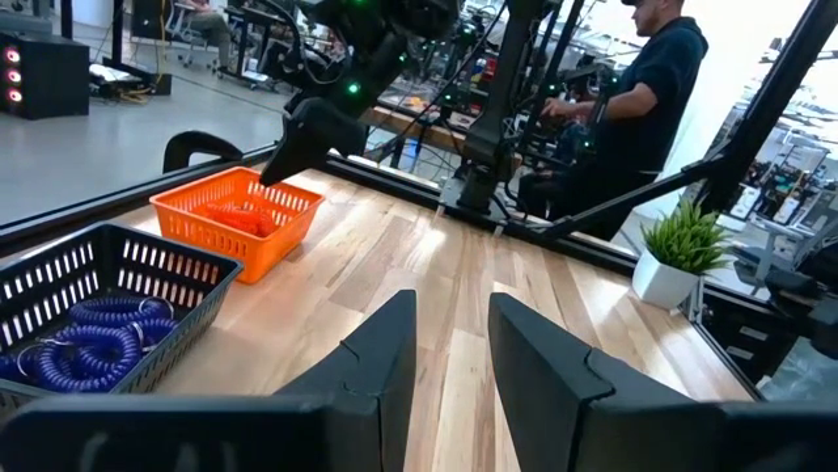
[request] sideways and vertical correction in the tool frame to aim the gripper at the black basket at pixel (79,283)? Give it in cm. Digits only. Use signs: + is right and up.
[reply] (-26.2, -7.9)
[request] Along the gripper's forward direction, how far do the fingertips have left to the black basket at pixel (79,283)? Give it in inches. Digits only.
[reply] 7.1
